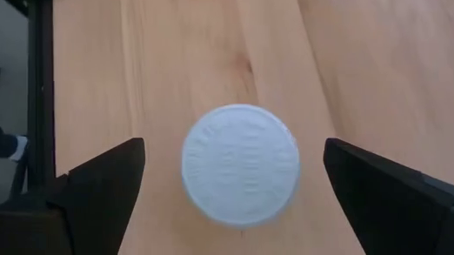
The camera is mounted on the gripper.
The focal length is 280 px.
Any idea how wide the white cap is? 4.1 centimeters
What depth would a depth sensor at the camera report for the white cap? 10.1 centimeters
